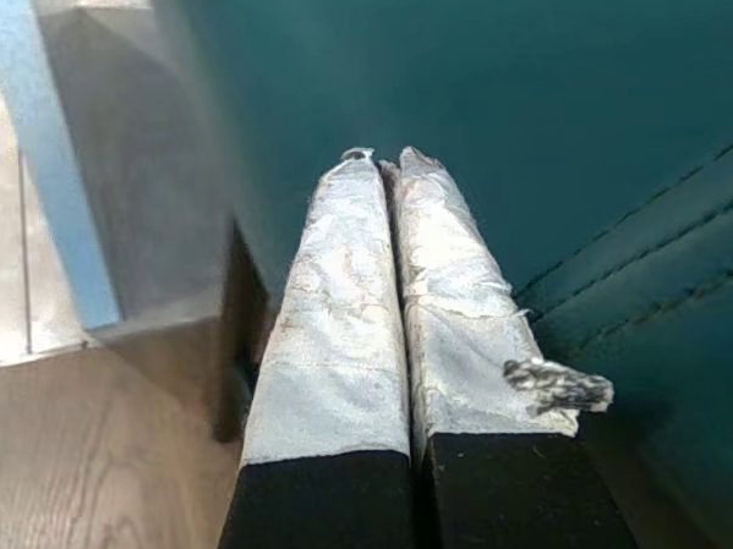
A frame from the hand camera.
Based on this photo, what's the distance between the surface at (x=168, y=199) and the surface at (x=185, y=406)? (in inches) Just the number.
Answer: 10.9
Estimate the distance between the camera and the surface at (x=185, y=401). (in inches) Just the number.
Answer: 31.9
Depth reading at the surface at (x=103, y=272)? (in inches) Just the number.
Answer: 31.0
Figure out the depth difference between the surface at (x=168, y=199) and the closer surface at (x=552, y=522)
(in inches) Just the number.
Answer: 34.7
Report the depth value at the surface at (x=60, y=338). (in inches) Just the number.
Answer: 33.0
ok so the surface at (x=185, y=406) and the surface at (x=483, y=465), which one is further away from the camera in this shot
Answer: surface at (x=185, y=406)
